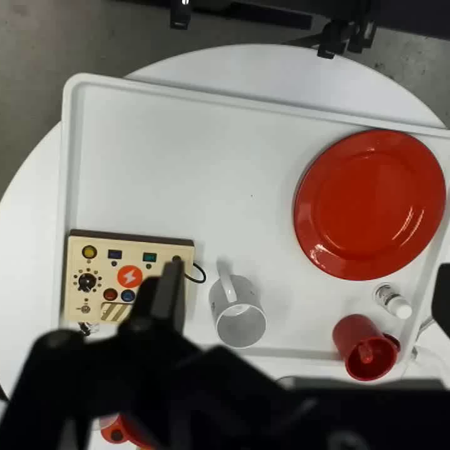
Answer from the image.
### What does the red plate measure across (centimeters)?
25.6

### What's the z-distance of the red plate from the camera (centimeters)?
76.7

